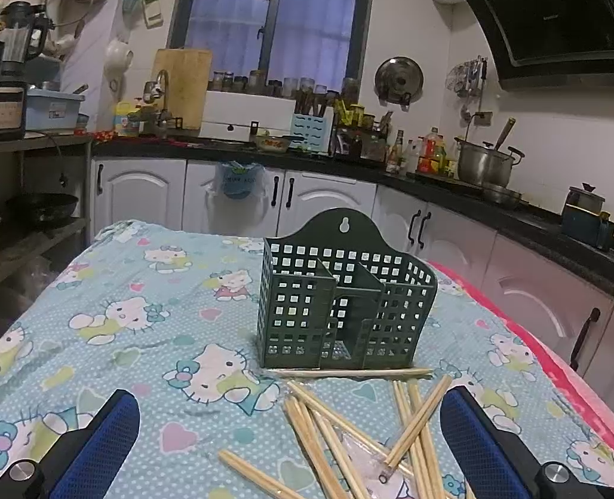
- In this image, is pixel (x=583, y=313) over 1.1 m away from the camera?
= nope
- Please report the distance between the lens and pixel (x=402, y=238). (Unit: m) Just the number.
= 1.35
- What depth would a depth sensor at the camera report for pixel (x=125, y=33)? (Unit: m) Just the number.
= 1.59
- I want to know how far pixel (x=457, y=111) is from pixel (x=333, y=126). (Unit: m) Just the number.
= 0.73
- From where this photo was taken, how far away is pixel (x=333, y=126)? (Unit: m) Just the number.
= 2.01
